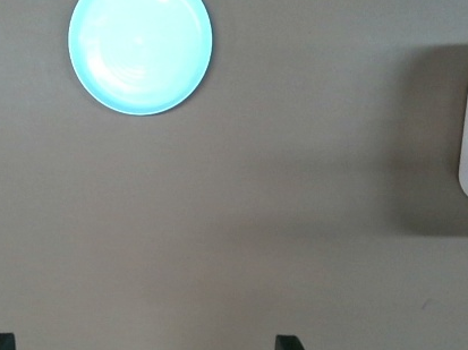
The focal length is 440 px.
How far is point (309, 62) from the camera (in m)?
0.577
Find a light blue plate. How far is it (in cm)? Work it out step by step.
Pixel: (139, 33)
Endpoints: (68, 40), (211, 40)
Apparent size = 211 - 68 = 143 px
Physical size ≈ 18.6 cm
Depth = focal length × physical size / apparent size = 440 × 18.6 / 143 = 57.2 cm
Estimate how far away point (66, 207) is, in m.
0.630
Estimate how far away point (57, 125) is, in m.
0.607
